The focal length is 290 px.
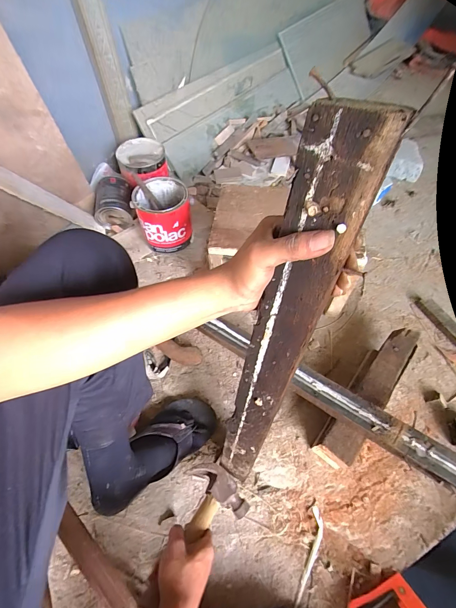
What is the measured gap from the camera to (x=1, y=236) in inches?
29.76

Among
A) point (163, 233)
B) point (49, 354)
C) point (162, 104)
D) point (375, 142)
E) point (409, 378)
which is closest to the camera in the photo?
point (375, 142)

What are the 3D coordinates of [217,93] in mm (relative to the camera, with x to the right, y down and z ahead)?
(-41, -829, 1156)

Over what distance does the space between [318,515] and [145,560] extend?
12.72 inches

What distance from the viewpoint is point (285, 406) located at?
63.6 cm

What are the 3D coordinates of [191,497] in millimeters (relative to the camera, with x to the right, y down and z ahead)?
(-73, 381, 578)

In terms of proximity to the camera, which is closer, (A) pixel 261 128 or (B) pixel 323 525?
(B) pixel 323 525

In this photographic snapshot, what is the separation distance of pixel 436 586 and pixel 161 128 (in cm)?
138.2

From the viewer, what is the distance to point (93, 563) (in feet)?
1.457

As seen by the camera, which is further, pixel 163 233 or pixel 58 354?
pixel 163 233

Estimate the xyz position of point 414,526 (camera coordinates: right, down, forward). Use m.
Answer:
(0.331, 0.395, 0.522)

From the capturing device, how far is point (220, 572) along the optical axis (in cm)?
52.0

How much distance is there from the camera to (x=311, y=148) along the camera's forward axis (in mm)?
202

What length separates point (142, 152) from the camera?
3.062ft

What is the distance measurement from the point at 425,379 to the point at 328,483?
0.329m

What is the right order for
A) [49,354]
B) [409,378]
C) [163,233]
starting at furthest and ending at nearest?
[163,233], [409,378], [49,354]

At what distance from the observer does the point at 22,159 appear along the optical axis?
764 mm

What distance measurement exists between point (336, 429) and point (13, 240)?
899 mm

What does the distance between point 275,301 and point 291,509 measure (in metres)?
0.484

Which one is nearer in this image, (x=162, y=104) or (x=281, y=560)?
(x=281, y=560)

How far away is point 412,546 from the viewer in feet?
1.659

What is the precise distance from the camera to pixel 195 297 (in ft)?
0.928

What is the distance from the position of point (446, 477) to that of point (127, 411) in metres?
0.498
